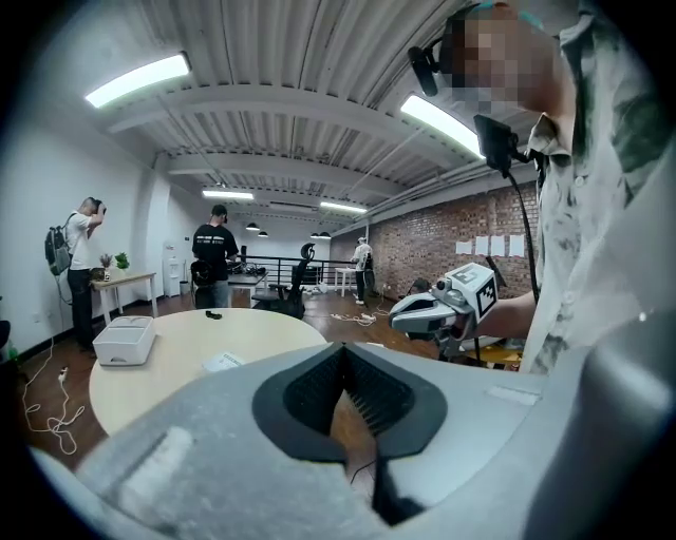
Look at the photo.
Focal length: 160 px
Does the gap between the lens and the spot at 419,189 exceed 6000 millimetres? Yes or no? no
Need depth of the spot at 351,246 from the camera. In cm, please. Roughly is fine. about 526 centimetres
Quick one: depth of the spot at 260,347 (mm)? about 597 millimetres
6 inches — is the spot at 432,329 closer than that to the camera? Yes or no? no
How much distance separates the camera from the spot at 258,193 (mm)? about 4249 millimetres
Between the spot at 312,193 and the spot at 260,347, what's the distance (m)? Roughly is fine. about 4.86 metres
